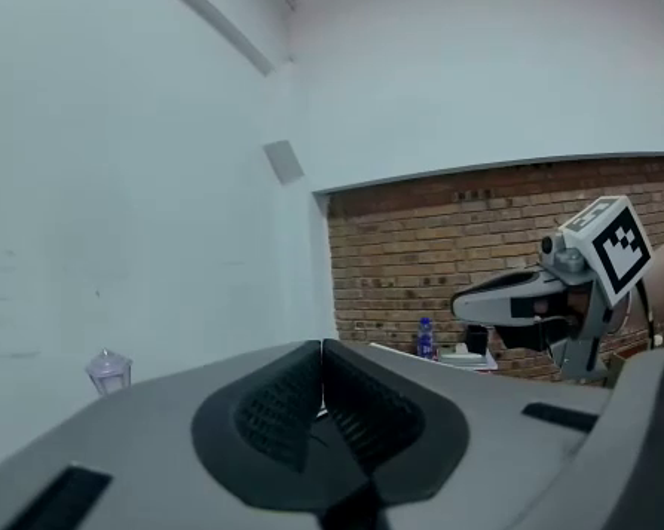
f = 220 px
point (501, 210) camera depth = 43.3 in
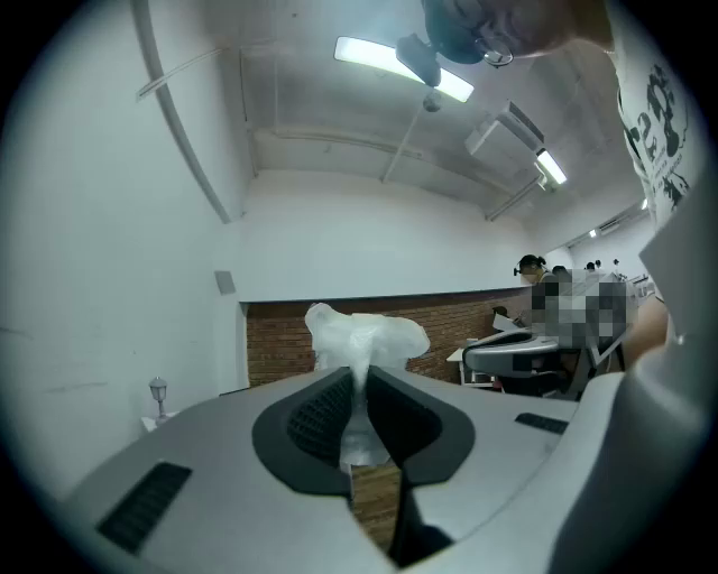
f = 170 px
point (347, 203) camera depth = 87.0 in
